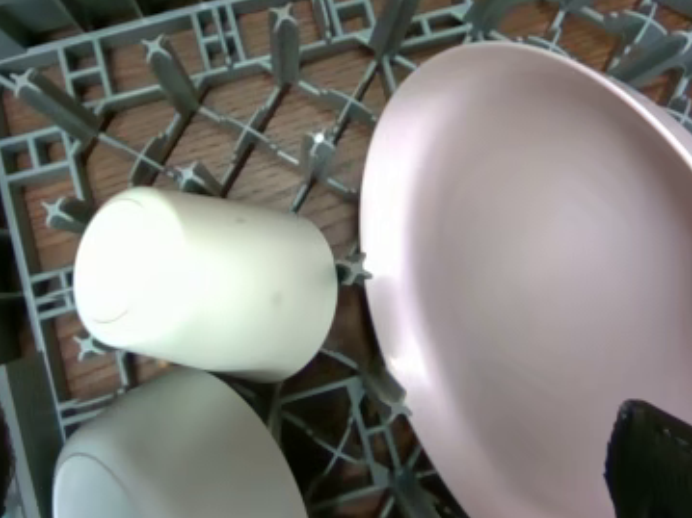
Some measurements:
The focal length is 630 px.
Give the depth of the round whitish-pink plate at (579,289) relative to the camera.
Approx. 205 millimetres.
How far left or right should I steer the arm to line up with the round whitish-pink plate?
Right 89 millimetres.
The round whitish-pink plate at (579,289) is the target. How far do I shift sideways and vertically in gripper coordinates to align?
Right 89 millimetres and down 40 millimetres.
